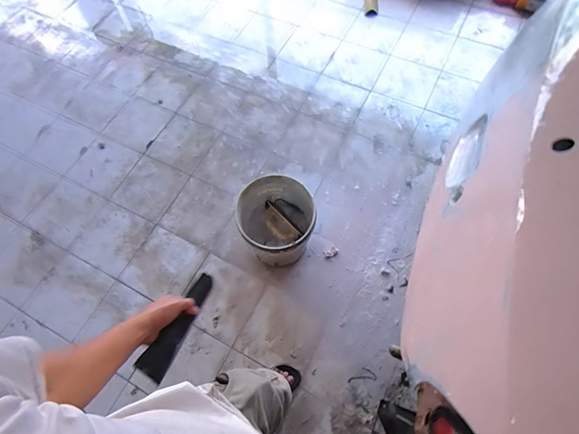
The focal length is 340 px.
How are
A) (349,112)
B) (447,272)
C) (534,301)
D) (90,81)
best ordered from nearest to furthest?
(534,301), (447,272), (349,112), (90,81)

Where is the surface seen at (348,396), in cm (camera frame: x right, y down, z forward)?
(21.8, 67.2, 129.6)

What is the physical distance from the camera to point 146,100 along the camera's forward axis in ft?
6.29

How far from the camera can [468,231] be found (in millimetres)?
575

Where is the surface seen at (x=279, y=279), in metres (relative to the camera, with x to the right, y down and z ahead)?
(-0.048, 0.268, 1.482)

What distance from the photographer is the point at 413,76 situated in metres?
1.92

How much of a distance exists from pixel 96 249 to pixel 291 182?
3.190ft

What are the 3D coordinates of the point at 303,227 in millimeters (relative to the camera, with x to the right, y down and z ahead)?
(56, 44, 1424)

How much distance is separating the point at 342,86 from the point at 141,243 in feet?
4.35

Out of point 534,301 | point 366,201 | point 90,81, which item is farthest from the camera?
point 90,81

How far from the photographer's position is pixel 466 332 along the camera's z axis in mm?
506

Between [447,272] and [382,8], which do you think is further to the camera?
[382,8]

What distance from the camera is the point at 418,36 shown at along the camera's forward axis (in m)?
2.05

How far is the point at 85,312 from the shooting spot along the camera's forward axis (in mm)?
1462

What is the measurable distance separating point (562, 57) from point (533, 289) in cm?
51.2

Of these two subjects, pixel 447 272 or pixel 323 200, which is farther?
pixel 323 200

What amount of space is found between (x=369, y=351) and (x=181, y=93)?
1.63 m

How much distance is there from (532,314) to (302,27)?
79.96 inches

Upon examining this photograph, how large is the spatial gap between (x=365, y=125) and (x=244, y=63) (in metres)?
0.82

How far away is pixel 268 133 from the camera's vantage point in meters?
1.78

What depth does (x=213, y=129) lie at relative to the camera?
1.79 m

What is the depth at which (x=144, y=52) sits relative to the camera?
208.0cm

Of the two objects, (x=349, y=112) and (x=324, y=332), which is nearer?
(x=324, y=332)
